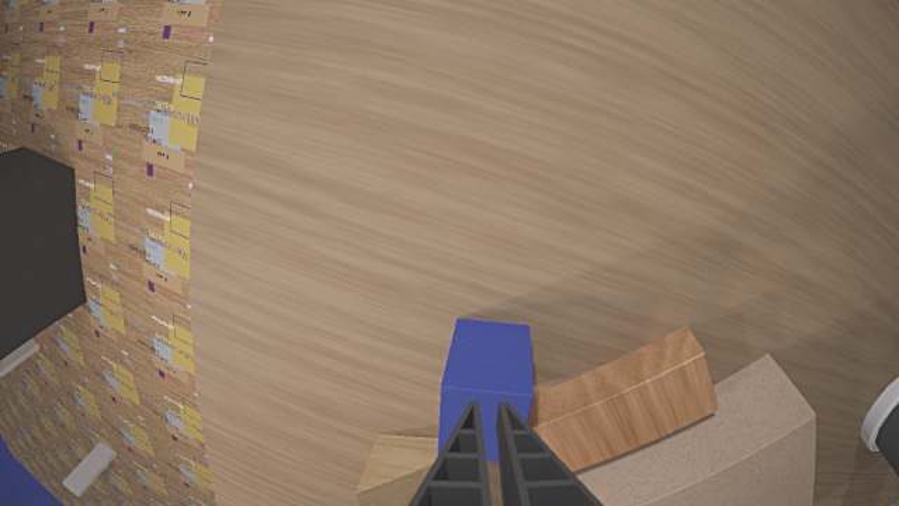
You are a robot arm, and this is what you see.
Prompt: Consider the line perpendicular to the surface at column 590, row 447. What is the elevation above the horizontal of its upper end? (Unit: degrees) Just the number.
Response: 90

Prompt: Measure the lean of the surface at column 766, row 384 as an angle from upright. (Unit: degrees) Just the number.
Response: 0

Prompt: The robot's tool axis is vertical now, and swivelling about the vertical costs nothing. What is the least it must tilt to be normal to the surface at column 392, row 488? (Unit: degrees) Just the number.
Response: 35

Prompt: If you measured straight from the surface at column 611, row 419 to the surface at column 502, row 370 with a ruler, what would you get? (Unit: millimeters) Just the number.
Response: 86

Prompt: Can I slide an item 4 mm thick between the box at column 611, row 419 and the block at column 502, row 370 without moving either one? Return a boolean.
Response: true

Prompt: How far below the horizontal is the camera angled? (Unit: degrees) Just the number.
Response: 68

